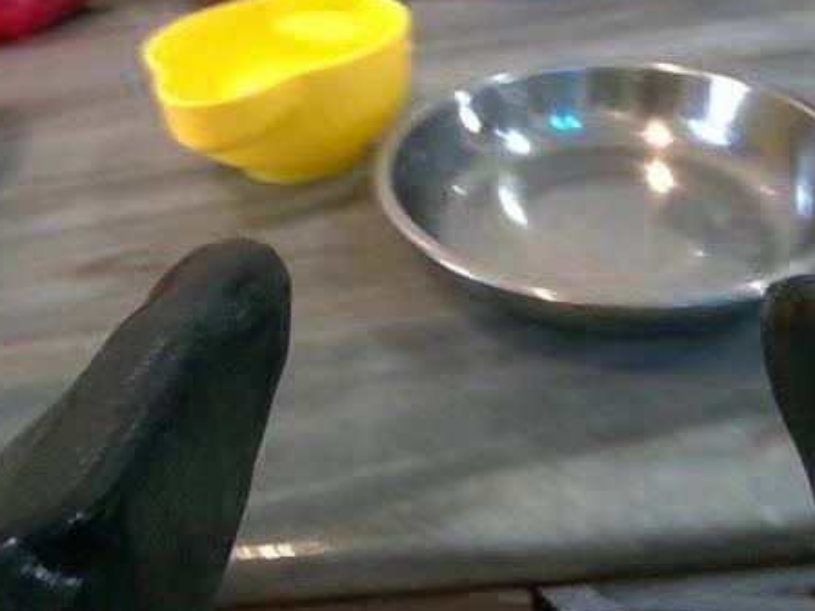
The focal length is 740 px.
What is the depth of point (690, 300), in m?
0.19
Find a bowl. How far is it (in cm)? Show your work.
Location: (281, 84)
Endpoints: (166, 122), (411, 51)
Size in the image = sqrt((411 - 166)^2 + (122 - 51)^2) = 255 px
Actual size ≈ 9.5 cm
Distance = focal length * actual size / size in the image = 740 * 9.5 / 255 = 27.6 cm
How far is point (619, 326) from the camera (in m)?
0.21
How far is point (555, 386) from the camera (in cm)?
21.4
